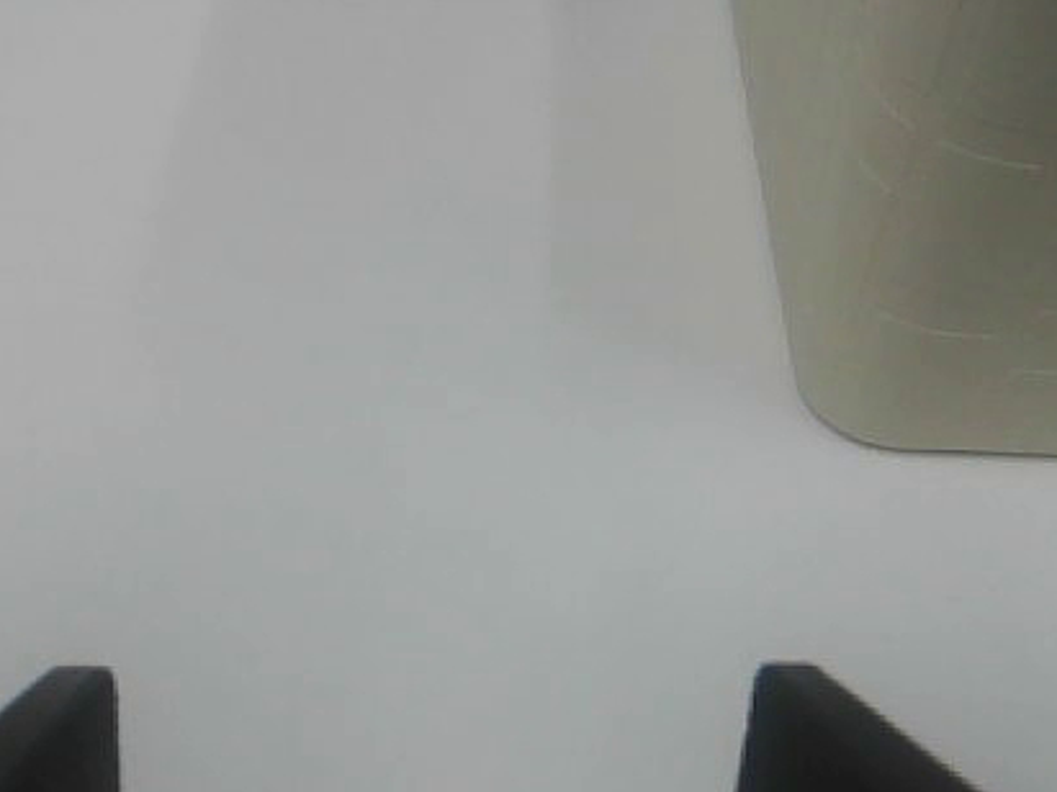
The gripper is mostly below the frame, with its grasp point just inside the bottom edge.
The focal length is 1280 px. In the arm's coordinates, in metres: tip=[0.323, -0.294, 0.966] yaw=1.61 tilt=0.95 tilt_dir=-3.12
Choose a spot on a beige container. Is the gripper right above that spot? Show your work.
Beige container: at (1006, 189)
Going straight down, the gripper lands: below the image
Error right in the image ≈ 0.160 m
Error up in the image ≈ 0.197 m
Image right, in the arm's axes = (cos(yaw), sin(yaw)) = (cos(1.61), sin(1.61)) = (-0.039, 0.999)
Image up, in the arm's axes = (-sin(yaw), cos(yaw)) = (-0.999, -0.039)
Move = error right × image right + error up × image up = 0.160 × (-0.039, 0.999) + 0.197 × (-0.999, -0.039) = (-0.203, 0.152) m
New position = tip + move = (0.323, -0.294) + (-0.203, 0.152) = (0.120, -0.142) m
Length of the move = √((-0.203)² + 0.152²) = 0.254 m
Lined up (within 0.02 m)? 0.254 ≥ 0.02, so no
